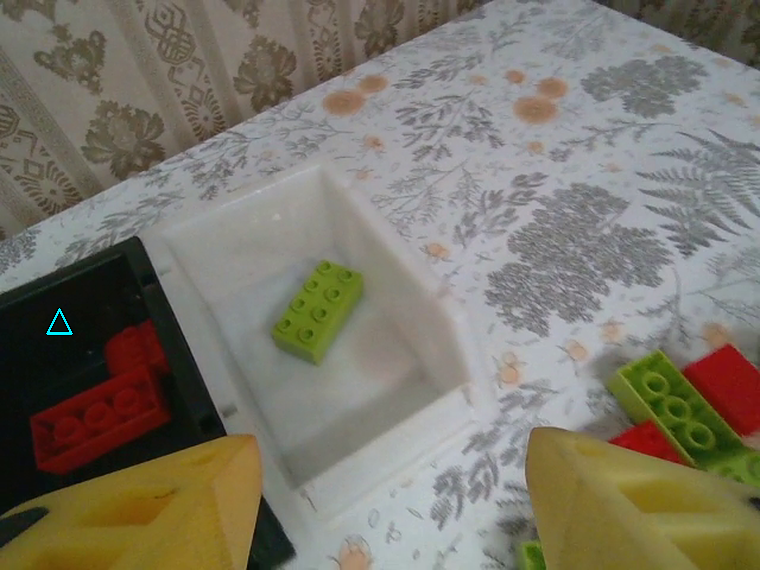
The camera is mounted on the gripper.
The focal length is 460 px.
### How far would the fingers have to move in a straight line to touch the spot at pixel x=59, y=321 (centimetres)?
about 24.4 cm

